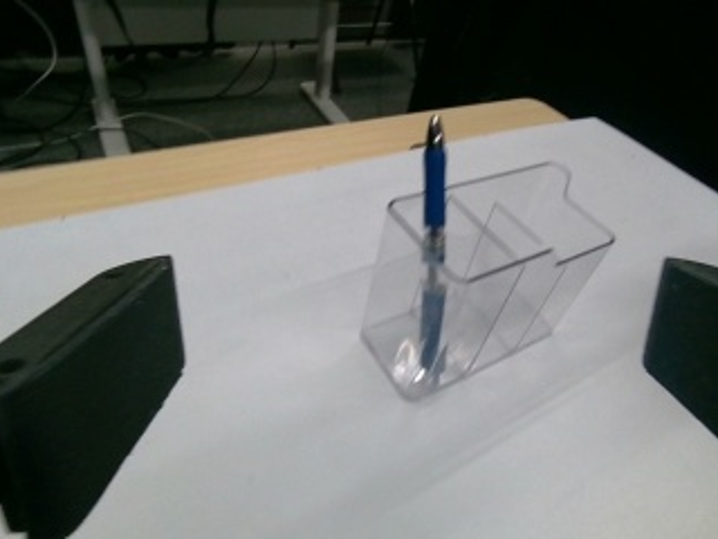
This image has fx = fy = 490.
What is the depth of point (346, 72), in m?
2.038
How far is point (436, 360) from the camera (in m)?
0.264
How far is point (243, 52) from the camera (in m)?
2.050
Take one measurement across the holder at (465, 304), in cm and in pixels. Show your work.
Real size ≈ 14.8 cm
Edges: (364, 321), (583, 212)
Size in pixels = sqrt((583 - 364)^2 + (321 - 212)^2) = 245 px
